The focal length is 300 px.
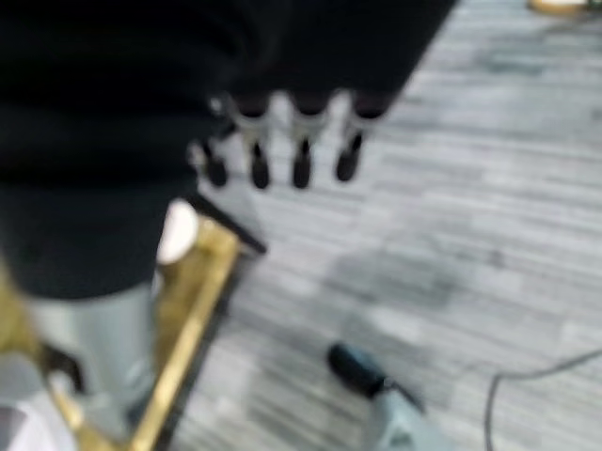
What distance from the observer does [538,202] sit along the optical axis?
0.619m

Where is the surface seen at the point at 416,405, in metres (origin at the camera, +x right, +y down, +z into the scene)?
(0.241, 0.310, 0.557)

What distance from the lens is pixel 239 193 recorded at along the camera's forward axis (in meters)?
0.862

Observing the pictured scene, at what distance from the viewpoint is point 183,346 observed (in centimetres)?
60.6

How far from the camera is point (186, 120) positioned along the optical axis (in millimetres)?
71

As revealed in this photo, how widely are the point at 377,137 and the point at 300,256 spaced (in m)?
0.378

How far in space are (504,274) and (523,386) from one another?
0.663 feet

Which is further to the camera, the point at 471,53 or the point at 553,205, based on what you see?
the point at 471,53

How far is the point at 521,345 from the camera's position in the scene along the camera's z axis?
0.542 m

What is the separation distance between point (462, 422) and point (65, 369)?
0.635 meters

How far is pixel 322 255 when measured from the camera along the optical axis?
0.719 meters

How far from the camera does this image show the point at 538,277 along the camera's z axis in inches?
22.51

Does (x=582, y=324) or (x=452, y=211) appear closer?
(x=582, y=324)

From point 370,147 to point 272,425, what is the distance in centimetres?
69.7

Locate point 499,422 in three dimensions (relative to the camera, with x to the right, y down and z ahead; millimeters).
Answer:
(367, 315, 511)

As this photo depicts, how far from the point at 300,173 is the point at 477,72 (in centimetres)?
85.5

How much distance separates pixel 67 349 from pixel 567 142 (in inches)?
35.77

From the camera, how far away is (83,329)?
0.099m

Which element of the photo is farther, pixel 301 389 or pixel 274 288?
pixel 274 288

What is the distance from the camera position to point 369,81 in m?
0.100

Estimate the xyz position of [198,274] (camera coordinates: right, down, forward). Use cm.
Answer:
(-19.8, 7.9, 66.5)

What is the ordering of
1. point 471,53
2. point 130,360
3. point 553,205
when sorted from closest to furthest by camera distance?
point 130,360 → point 553,205 → point 471,53

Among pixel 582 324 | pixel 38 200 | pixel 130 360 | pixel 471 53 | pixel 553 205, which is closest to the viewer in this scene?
pixel 38 200
